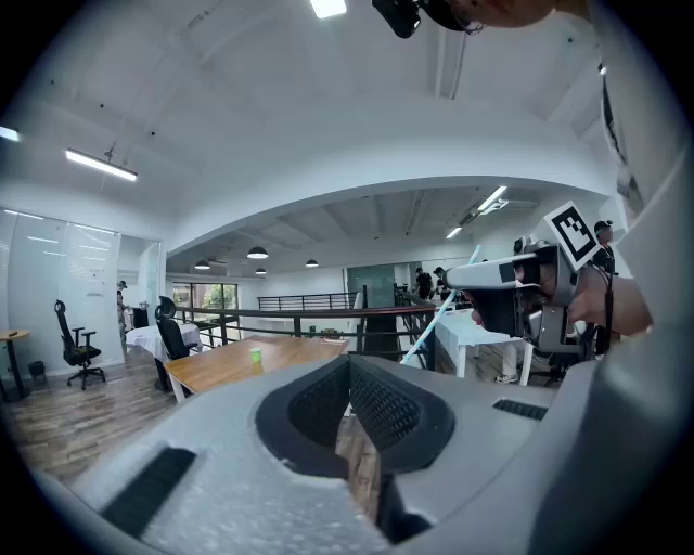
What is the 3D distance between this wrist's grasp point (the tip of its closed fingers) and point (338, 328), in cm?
832.7

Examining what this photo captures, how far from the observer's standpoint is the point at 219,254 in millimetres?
5718

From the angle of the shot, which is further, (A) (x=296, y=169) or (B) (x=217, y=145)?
(B) (x=217, y=145)

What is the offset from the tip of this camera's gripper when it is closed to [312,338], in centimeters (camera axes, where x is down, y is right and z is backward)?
(52.4, -33.1, -132.9)

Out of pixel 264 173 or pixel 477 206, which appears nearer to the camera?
pixel 264 173

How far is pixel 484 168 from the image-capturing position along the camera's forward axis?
1.148 meters

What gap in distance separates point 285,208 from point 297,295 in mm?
6819

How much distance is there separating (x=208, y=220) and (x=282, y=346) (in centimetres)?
236.0

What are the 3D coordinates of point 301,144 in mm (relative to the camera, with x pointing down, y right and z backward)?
(-1673, -579, -1701)

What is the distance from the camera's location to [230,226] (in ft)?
6.464

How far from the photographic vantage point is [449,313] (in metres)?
1.952

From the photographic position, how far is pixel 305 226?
5.923 m

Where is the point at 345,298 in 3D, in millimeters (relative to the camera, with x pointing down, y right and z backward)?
(1068, -115, -7787)

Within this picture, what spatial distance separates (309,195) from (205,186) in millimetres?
2434

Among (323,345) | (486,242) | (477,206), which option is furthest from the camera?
(486,242)

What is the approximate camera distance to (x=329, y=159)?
1.576 m

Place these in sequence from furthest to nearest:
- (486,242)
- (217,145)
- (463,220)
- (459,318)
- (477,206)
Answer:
(486,242) > (463,220) > (477,206) > (217,145) > (459,318)

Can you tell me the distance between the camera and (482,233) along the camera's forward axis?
598.9cm

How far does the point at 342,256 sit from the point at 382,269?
6.505 ft

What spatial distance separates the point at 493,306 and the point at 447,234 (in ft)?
25.514

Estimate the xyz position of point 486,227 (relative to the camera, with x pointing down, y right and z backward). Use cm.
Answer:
(-222.4, 621.9, -589.1)

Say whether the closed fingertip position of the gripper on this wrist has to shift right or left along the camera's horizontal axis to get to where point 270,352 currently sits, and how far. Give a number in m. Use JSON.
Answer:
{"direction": "left", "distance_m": 0.589}

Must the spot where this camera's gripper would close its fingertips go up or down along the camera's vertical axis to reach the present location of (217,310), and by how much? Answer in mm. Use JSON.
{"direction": "down", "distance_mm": 439}

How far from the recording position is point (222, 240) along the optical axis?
545.5 centimetres

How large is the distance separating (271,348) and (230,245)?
6673 mm

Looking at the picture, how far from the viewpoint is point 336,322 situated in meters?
8.021
